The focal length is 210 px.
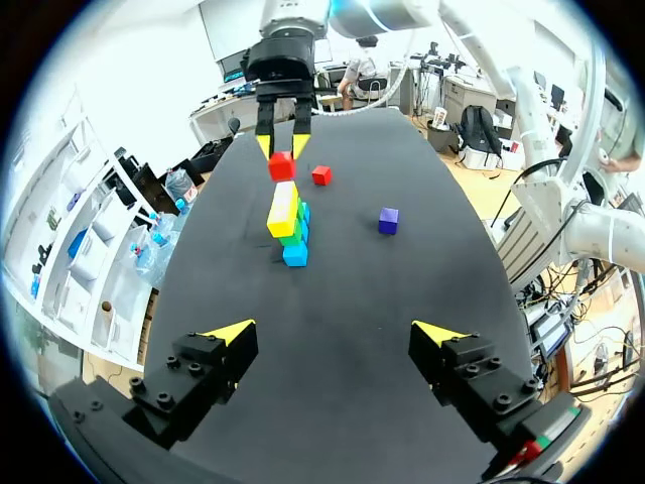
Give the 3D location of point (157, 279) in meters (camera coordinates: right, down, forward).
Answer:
(-1.138, 0.217, 1.027)

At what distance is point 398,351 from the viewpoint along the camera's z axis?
0.796 feet

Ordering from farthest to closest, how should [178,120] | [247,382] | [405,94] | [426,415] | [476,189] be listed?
[405,94] → [178,120] → [476,189] → [247,382] → [426,415]

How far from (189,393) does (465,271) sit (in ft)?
1.164

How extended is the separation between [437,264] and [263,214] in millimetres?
348

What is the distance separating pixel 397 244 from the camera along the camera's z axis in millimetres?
338

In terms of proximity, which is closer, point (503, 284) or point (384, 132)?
point (503, 284)

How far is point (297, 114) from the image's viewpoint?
0.235 metres

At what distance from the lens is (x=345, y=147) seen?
54.1cm

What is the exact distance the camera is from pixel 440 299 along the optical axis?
27.2 cm

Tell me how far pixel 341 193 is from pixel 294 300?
0.239 meters

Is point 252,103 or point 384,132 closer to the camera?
point 384,132

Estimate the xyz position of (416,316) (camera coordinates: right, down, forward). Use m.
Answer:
(0.117, 0.096, 0.266)

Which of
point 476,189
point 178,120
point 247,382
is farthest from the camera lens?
point 178,120

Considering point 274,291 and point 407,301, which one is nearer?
point 407,301

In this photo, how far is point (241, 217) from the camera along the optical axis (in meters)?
0.434

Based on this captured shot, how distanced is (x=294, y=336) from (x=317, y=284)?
8.5cm

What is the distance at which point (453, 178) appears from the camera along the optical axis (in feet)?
1.366

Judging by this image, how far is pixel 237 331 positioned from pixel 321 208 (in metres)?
0.343

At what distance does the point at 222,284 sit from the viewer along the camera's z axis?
0.339 m

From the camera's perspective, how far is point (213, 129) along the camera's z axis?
250.7 cm

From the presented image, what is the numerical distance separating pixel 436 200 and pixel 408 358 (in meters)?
0.303

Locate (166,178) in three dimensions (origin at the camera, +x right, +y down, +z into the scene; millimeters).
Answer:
(-1632, -667, 1547)
